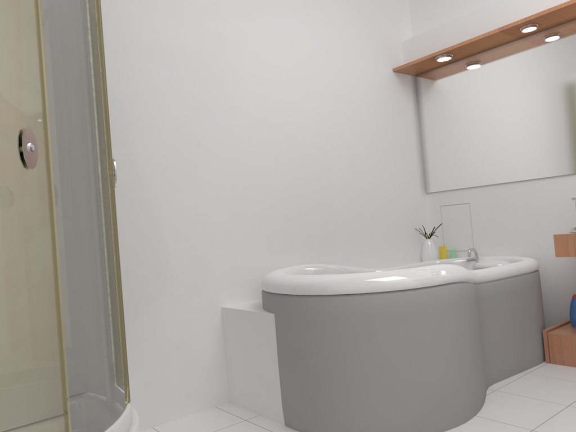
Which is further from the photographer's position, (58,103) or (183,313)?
(183,313)

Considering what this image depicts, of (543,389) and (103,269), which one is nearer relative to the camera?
(103,269)

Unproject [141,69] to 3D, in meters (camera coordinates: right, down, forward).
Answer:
(-0.70, -0.70, 2.39)

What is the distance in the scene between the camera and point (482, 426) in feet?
6.59

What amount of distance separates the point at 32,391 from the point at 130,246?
109 cm

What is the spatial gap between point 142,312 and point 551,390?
195cm

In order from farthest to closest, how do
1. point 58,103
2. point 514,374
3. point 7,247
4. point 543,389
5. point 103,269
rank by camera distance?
point 514,374 → point 543,389 → point 58,103 → point 103,269 → point 7,247

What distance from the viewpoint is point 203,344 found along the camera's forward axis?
2.49 metres

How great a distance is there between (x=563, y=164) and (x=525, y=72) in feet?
2.06

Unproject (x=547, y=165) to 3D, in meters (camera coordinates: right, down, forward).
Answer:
(1.58, -0.31, 3.05)

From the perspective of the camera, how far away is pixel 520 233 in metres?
3.20

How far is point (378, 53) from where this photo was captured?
138 inches

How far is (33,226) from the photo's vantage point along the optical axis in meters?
1.29

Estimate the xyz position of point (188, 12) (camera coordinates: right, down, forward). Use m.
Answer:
(-0.52, -1.05, 2.57)

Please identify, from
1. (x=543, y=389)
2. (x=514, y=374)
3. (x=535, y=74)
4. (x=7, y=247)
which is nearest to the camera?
(x=7, y=247)

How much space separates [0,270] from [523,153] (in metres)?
2.98

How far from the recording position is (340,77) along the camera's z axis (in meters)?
3.25

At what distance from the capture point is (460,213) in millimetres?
3531

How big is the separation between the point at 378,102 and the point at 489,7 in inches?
35.1

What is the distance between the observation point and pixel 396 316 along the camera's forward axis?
1960 mm

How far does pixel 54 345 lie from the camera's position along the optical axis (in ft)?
4.30

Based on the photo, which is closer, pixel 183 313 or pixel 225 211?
pixel 183 313

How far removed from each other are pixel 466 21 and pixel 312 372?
99.0 inches
